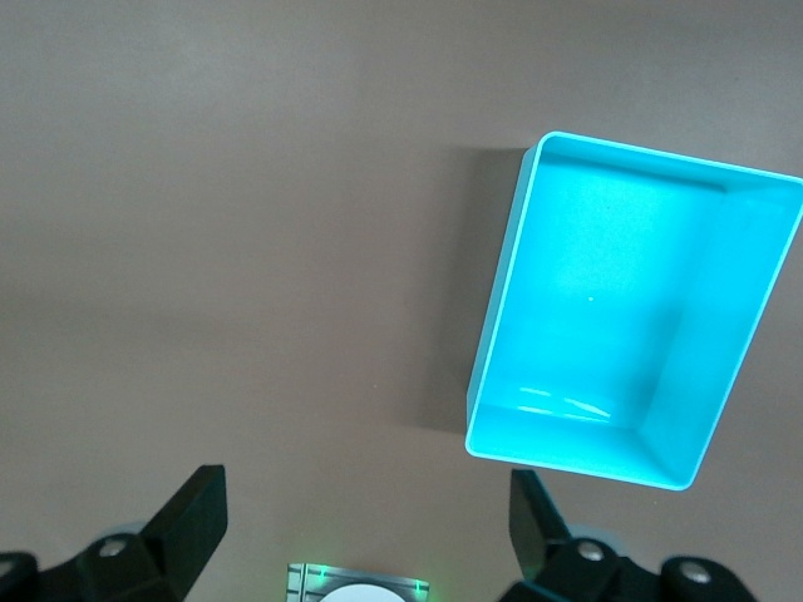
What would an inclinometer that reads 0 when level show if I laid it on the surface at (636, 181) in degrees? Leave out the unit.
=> 1
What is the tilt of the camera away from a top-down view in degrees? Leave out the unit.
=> 16
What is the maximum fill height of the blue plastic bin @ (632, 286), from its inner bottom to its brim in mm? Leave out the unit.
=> 112
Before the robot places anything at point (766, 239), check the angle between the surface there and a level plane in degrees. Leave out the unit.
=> 88
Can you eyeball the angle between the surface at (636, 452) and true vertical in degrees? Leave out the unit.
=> 3
